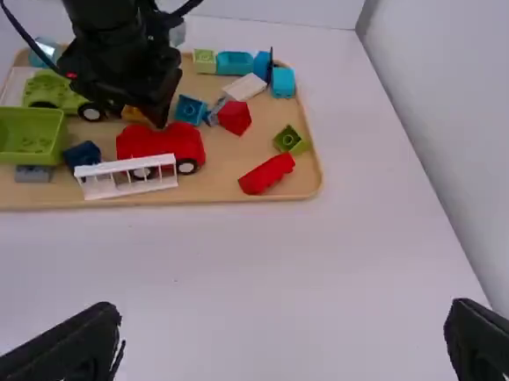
**Question:** Is the red car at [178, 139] inside a full-height crop that spans from the image's left edge to the gripper?
**Answer:** yes

**Question:** In the camera's view, which direction should the gripper travel to get farther from the red car, left or right?
**Answer:** right

